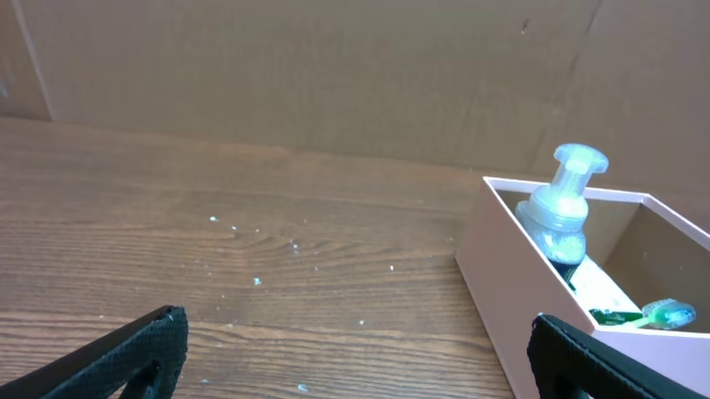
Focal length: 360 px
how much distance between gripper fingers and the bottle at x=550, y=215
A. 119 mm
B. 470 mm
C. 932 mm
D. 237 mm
D. 237 mm
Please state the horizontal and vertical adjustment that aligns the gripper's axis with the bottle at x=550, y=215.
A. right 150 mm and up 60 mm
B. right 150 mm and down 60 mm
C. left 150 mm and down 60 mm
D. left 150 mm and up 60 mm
B. right 150 mm and down 60 mm
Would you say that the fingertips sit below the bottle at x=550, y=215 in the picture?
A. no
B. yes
B. yes
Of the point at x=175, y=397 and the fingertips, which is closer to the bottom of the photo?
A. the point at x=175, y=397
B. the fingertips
A. the point at x=175, y=397
